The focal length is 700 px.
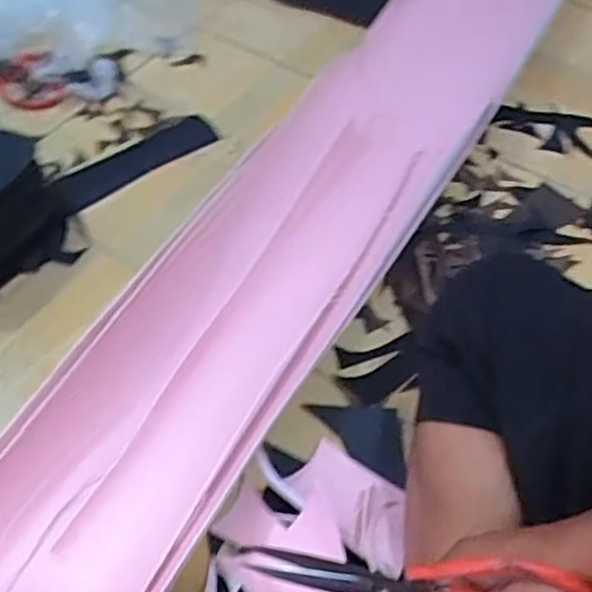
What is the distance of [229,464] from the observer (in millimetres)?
579

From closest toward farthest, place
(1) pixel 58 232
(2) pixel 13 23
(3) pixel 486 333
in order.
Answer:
(3) pixel 486 333 → (1) pixel 58 232 → (2) pixel 13 23

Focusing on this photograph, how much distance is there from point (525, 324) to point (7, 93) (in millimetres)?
766

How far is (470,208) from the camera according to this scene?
2.736 ft

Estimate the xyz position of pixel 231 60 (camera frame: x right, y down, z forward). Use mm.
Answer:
(-93, -334, 1046)

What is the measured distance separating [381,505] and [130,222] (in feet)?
1.455

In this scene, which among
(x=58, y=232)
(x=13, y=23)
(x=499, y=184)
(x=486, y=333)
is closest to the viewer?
(x=486, y=333)

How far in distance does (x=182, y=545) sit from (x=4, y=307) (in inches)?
13.72

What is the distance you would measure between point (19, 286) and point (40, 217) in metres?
0.088

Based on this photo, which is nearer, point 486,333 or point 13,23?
point 486,333

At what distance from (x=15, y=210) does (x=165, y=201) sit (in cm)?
19.4

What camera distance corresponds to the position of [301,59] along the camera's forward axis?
1063 millimetres

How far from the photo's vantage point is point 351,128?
0.870 meters

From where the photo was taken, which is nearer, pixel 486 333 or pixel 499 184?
pixel 486 333

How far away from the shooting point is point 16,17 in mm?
986

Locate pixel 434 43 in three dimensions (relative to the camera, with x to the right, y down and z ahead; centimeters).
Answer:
(20.3, -36.7, 107.7)

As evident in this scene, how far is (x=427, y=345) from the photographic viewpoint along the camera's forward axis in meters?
0.564

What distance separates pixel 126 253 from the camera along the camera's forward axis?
81.1 centimetres

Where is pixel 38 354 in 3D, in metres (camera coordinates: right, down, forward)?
(-0.257, 0.060, 0.690)

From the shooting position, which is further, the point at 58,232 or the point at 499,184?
the point at 499,184

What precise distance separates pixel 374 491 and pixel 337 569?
0.588ft

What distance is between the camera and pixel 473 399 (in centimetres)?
56.4

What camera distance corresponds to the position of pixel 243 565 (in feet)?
1.769
